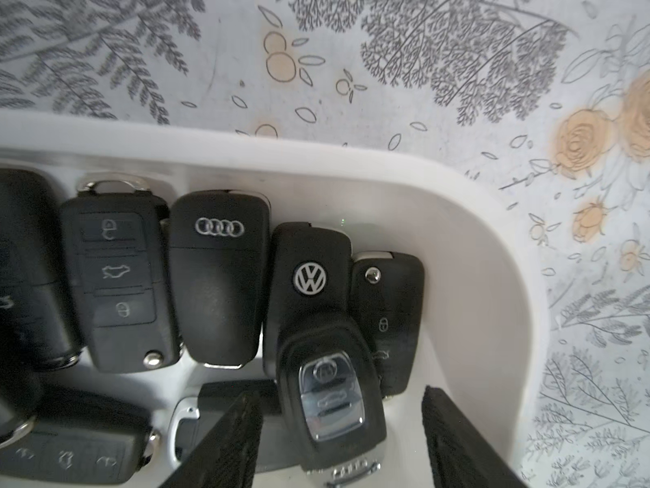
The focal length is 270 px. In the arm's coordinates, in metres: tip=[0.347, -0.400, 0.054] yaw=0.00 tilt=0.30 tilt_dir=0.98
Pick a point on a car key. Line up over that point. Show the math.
Car key: pixel (333, 393)
Where the gripper would land: (333, 380)
Gap right in the image ≈ 0.000 m
Gap up in the image ≈ -0.006 m
Image right, in the arm's axes = (cos(yaw), sin(yaw)) = (cos(0.00), sin(0.00)) = (1.000, 0.000)
Image up, in the arm's axes = (-sin(yaw), cos(yaw)) = (0.000, 1.000)
Move = gap right × image right + gap up × image up = 0.000 × (1.000, 0.000) + (-0.006) × (0.000, 1.000) = (0.000, -0.006) m
New position = tip + move = (0.347, -0.400) + (0.000, -0.006) = (0.347, -0.406) m
Length of the move = √(0.000² + (-0.006)²) = 0.006 m
Lined up to begin with (within 0.02 m)? 0.006 < 0.02, so yes
